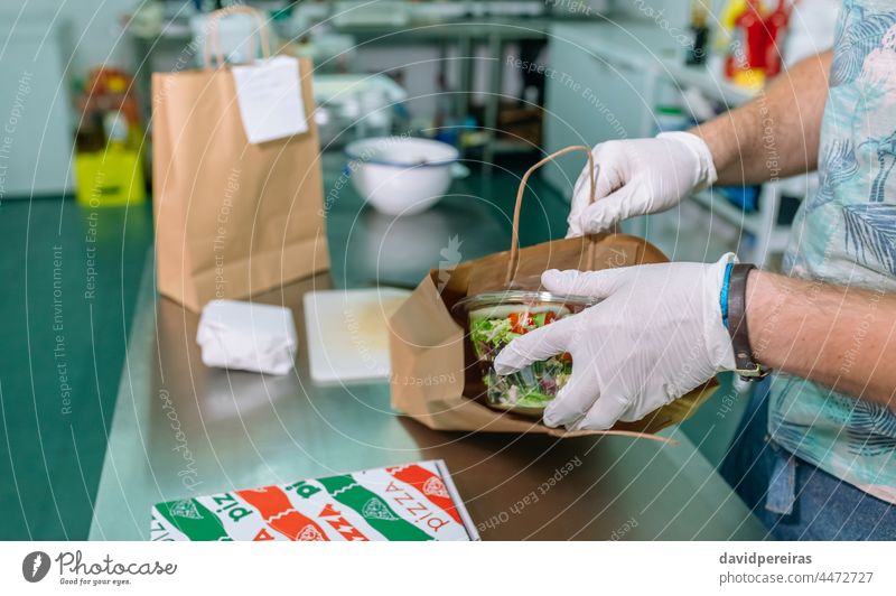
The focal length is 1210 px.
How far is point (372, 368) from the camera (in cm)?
117.5
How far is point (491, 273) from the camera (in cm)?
100.3
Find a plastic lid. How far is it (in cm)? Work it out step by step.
Location: (519, 299)
Edges: (451, 307), (598, 300)
Span in the image = sqrt((598 - 451)^2 + (307 - 300)^2) = 147 px
Real span ≈ 11.6 cm
Depth = focal length * real span / span in the image = 1210 * 11.6 / 147 = 95.5 cm
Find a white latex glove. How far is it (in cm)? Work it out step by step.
Location: (630, 341)
Edges: (497, 372), (719, 303)
Span in the image = sqrt((719 - 497)^2 + (372 - 303)^2) = 232 px
Real span ≈ 17.7 cm
Depth = focal length * real span / span in the image = 1210 * 17.7 / 232 = 92.3 cm
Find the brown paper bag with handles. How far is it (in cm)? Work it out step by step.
Location: (451, 357)
Edges: (393, 371), (666, 259)
Span in the image = sqrt((666 - 393)^2 + (371 - 259)^2) = 295 px
Real span ≈ 24.6 cm
Depth = focal length * real span / span in the image = 1210 * 24.6 / 295 = 100.9 cm
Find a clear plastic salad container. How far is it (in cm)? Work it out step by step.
Location: (510, 326)
Edges: (510, 290), (529, 413)
Span in the image = sqrt((529 - 510)^2 + (413 - 290)^2) = 124 px
Real span ≈ 10.0 cm
Depth = focal length * real span / span in the image = 1210 * 10.0 / 124 = 97.6 cm
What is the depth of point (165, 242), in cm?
130.6
